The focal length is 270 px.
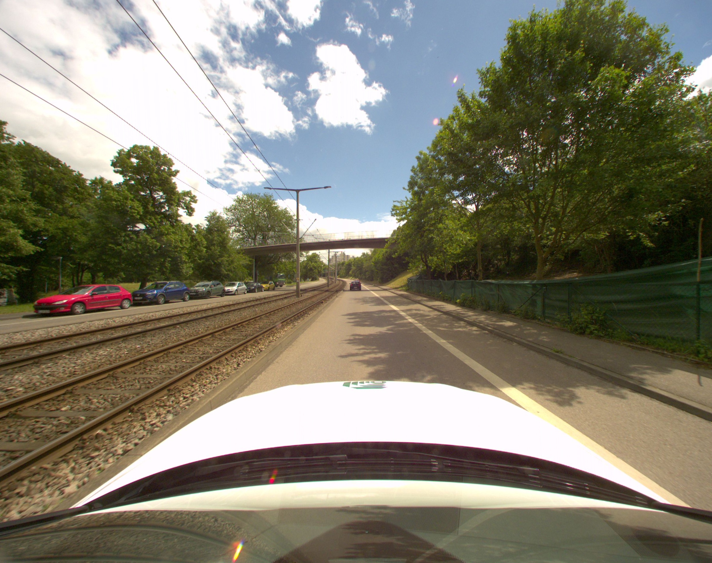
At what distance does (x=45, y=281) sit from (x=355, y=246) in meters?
33.7

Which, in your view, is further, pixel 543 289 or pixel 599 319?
pixel 543 289

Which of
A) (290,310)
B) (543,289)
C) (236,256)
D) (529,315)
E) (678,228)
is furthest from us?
(236,256)

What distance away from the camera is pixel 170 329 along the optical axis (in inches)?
361

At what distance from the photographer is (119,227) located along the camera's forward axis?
2101 cm

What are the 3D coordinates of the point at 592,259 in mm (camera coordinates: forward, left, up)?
(21467, -18629, 1594)

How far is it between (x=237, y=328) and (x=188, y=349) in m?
2.83

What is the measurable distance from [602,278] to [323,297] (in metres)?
22.5

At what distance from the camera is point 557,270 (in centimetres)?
2583

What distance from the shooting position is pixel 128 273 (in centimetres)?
1967

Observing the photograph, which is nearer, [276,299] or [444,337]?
[444,337]

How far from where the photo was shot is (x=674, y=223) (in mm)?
17429

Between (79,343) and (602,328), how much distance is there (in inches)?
522

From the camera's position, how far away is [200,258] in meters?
30.8

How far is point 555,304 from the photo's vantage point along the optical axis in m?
7.95

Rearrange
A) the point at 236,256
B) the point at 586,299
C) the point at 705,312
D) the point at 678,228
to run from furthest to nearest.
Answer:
the point at 236,256 > the point at 678,228 > the point at 586,299 > the point at 705,312

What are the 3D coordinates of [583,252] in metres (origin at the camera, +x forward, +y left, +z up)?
(21.90, -18.27, 2.22)

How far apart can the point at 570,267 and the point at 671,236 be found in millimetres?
8022

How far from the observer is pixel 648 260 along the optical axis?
1894 cm

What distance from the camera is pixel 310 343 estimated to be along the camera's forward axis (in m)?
6.80

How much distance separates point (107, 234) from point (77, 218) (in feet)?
26.1

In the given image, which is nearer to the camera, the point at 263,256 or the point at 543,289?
the point at 543,289

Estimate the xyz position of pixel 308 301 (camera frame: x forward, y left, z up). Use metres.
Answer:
(21.78, 4.27, -1.77)
